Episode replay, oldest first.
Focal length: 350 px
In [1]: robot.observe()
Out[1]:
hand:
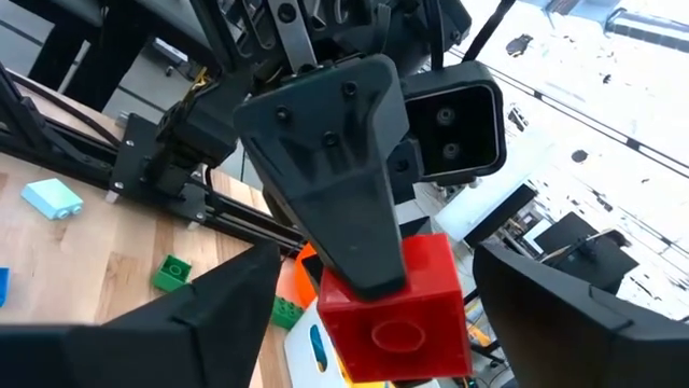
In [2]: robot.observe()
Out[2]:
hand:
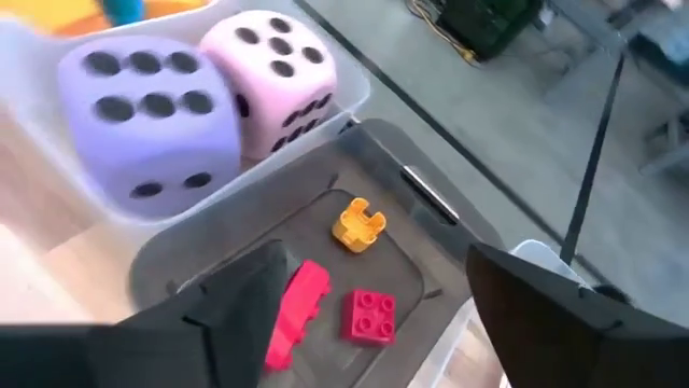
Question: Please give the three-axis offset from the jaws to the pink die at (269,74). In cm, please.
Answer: Looks like 5.9 centimetres to the left, 4.9 centimetres up and 14.0 centimetres forward.

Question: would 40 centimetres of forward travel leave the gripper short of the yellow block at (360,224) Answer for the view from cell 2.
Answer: No.

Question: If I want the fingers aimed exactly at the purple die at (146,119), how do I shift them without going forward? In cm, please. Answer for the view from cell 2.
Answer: Shift it 10.9 centimetres to the left and 3.1 centimetres up.

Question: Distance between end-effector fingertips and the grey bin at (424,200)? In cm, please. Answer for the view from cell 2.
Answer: Estimated at 16.8 centimetres.

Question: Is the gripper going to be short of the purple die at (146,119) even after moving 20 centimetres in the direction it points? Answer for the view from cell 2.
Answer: No.

